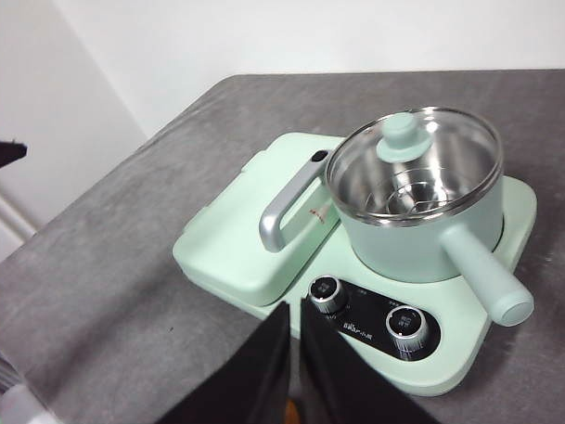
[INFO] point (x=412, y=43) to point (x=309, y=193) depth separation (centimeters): 29.2
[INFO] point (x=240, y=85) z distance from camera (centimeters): 105.5
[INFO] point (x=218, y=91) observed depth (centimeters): 108.1
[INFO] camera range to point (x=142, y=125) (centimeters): 169.6
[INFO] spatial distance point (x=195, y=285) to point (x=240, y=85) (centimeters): 63.1
